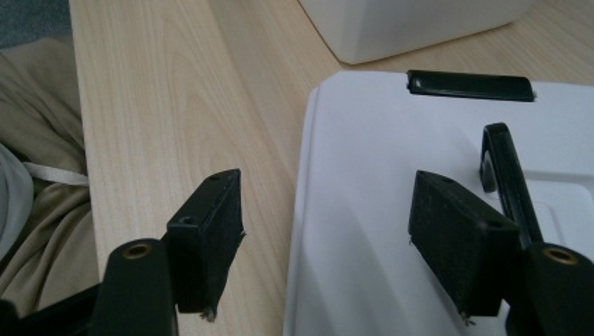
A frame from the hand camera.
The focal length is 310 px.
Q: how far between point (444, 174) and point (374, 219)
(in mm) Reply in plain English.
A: About 43 mm, straight-line.
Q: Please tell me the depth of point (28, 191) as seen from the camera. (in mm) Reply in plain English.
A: That's 260 mm.
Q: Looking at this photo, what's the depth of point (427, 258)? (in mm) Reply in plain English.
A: 92 mm.
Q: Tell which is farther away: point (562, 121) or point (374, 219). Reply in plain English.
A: Point (562, 121) is further.
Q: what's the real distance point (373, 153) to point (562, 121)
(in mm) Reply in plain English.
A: Somewhere around 105 mm.
